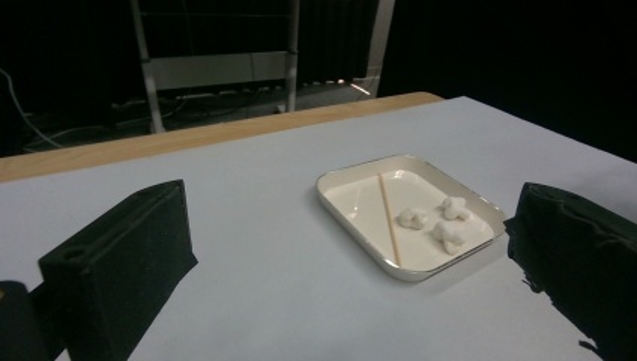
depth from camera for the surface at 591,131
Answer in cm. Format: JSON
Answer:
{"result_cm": 74}
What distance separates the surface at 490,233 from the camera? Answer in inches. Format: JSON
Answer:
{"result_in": 12}
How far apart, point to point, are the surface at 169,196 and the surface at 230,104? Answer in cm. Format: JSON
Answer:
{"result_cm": 208}
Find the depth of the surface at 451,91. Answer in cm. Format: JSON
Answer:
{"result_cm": 103}
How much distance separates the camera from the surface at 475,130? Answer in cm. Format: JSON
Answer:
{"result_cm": 53}
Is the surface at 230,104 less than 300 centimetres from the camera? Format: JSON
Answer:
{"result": true}
